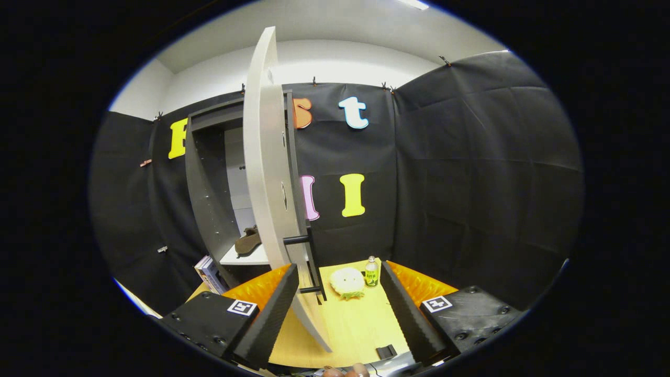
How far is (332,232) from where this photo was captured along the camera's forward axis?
1.13 m

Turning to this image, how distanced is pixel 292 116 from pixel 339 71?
98.1 centimetres

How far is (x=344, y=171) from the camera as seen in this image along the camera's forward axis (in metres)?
1.07

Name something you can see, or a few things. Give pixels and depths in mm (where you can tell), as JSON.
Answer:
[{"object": "white-and-green plush toy", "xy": [347, 283], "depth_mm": 641}, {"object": "small green bottle", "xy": [371, 272], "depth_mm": 687}, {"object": "grey shoe cabinet", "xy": [209, 173], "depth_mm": 517}, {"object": "white shelf", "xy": [250, 259], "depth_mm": 521}, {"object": "yellow table", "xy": [361, 324]}]

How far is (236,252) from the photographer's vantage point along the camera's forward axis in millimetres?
523

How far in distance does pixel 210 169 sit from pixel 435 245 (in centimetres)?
124.1

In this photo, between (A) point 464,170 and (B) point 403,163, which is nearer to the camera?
(A) point 464,170

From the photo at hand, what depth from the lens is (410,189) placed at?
1.06 metres

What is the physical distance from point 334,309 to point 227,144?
3.168 ft

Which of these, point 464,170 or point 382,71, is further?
point 382,71

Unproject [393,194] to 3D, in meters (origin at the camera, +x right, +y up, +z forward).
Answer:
(0.384, 0.007, 1.186)

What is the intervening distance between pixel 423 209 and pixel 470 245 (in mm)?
413

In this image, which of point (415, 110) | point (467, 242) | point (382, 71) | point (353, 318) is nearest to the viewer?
point (353, 318)

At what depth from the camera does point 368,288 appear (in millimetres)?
683

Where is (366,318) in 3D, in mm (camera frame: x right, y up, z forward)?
(103, -550, 495)

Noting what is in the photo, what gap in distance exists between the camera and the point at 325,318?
51.0 centimetres

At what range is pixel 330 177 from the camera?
1054mm

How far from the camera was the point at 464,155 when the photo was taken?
0.65 metres
